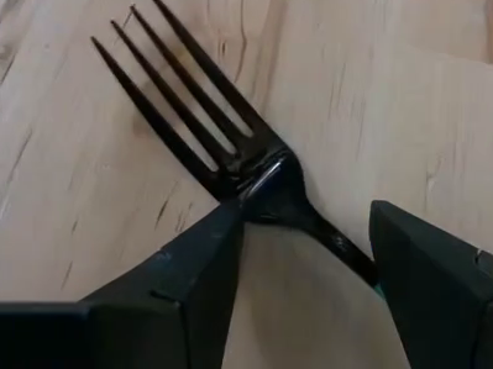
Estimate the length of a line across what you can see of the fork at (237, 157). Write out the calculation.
Real size ≈ 2.4 cm
Endpoints: (205, 186), (271, 129)
Size in pixels = √((271 - 205)² + (186 - 129)²) = 87 px
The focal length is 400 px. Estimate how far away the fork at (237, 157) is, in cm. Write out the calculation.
Distance from the camera = focal length × real size / size in pixels = 400 × 2.4 / 87 = 11.0 cm
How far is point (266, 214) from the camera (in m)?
0.107
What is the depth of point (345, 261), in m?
0.106
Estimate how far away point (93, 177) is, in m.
0.106
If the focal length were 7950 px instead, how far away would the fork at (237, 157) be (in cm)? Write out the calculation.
Distance from the camera = focal length × real size / size in pixels = 7950 × 2.4 / 87 = 219.3 cm
